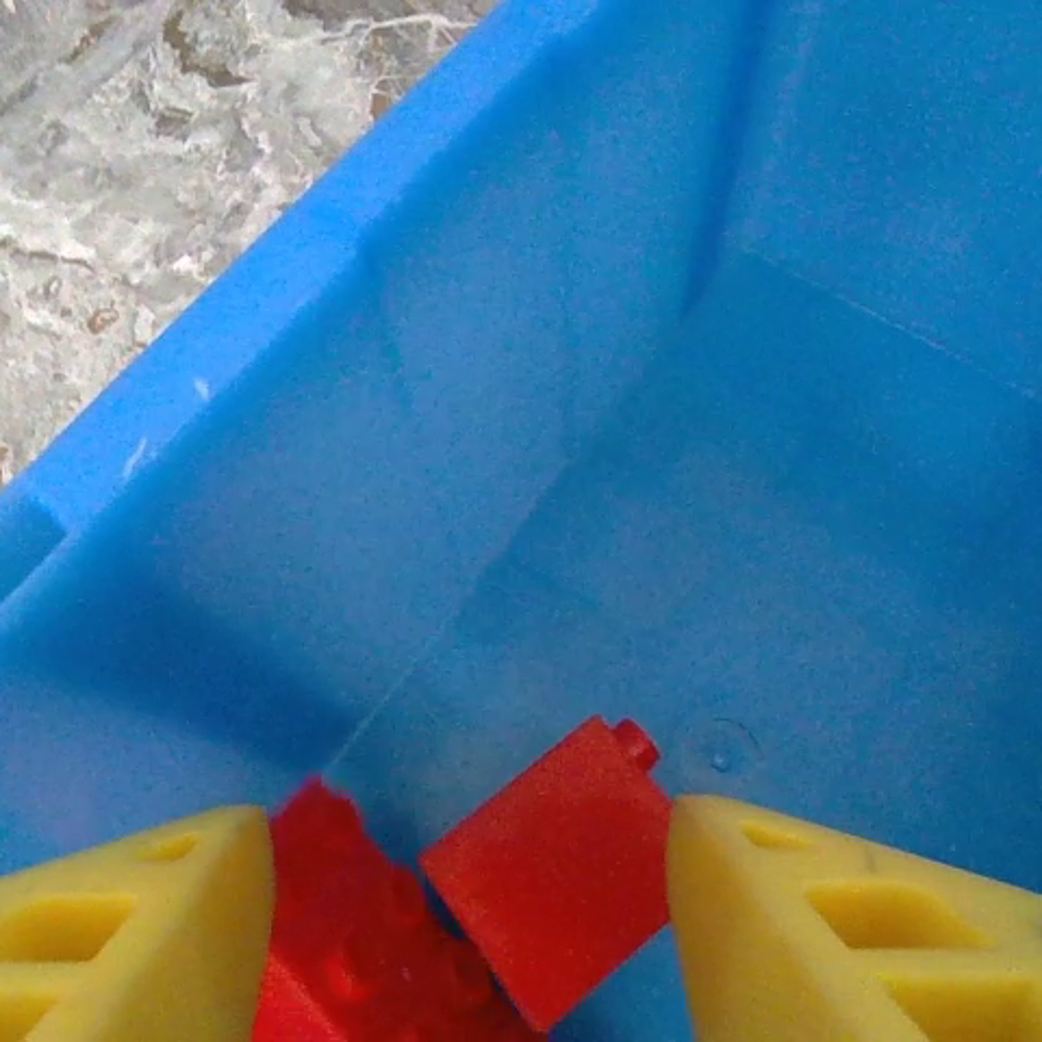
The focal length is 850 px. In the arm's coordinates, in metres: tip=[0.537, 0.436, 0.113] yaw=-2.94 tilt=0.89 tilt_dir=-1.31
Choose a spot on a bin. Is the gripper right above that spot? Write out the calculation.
Bin: pixel (200, 587)
Spot straight below the gripper: (492, 865)
Error right in the image ≈ -0.032 m
Error up in the image ≈ 0.029 m
Image right, in the arm's axes = (cos(yaw), sin(yaw)) = (cos(-2.94), sin(-2.94)) = (-0.980, -0.200)
Image up, in the arm's axes = (-sin(yaw), cos(yaw)) = (0.200, -0.980)
Move = error right × image right + error up × image up = -0.032 × (-0.980, -0.200) + 0.029 × (0.200, -0.980) = (0.037, -0.022) m
Goal = tip + move = (0.537, 0.436) + (0.037, -0.022) = (0.574, 0.414) m
Distance to move = √(0.037² + (-0.022)²) = 0.043 m
Lined up (within 0.02 m)? 0.043 ≥ 0.02, so no
